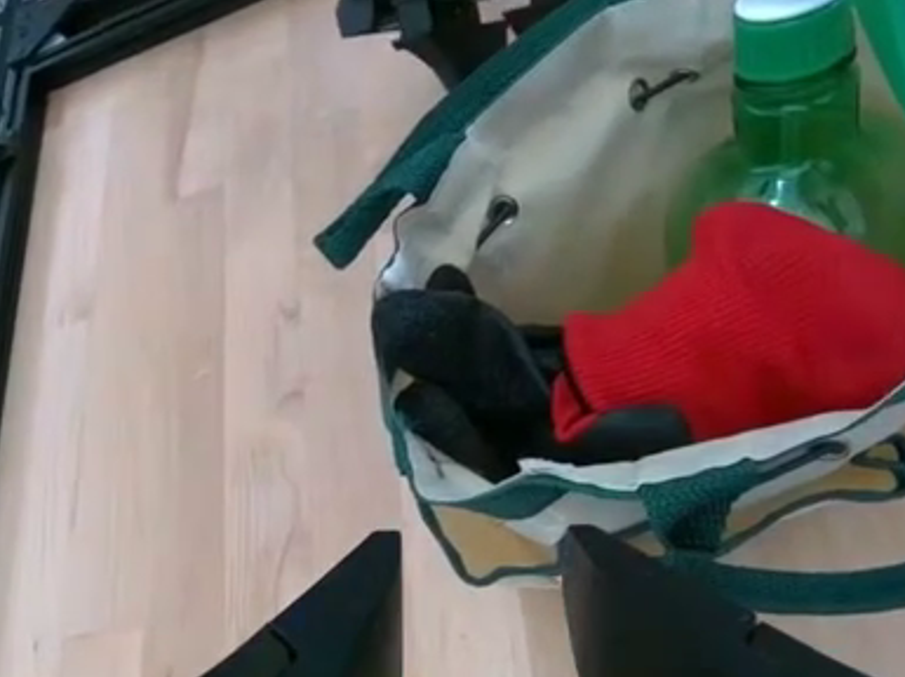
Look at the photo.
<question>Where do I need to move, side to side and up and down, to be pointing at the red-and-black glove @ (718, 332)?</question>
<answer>3 in right, then 0 in up</answer>
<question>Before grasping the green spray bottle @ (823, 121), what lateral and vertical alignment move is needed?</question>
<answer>4 in right, then 2 in up</answer>
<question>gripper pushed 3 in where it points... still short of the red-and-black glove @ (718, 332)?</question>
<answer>Yes</answer>
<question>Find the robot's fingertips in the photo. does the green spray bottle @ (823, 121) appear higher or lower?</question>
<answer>Higher</answer>
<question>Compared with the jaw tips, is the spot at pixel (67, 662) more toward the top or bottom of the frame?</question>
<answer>Bottom</answer>
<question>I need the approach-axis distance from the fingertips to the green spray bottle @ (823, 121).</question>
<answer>5 in</answer>
